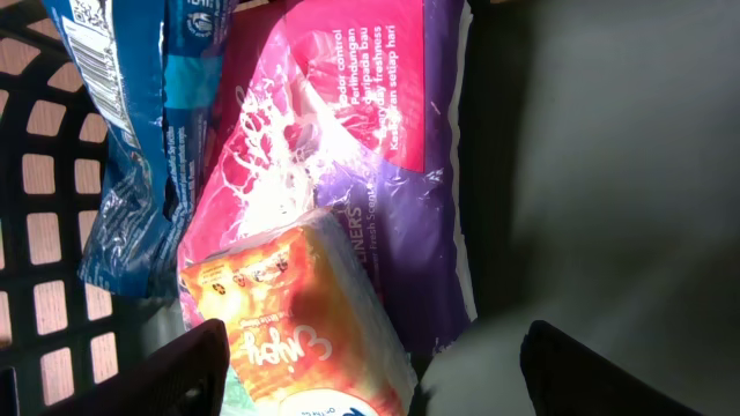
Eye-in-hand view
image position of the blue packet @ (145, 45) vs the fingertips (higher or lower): higher
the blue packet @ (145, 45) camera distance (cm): 10.9
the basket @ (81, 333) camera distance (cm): 19.9
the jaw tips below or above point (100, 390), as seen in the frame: above
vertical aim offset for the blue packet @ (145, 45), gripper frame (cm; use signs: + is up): +6.7
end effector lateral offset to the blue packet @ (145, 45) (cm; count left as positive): +6.6
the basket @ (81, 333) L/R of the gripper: left
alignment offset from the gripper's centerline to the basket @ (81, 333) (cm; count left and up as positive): +15.6, -7.5
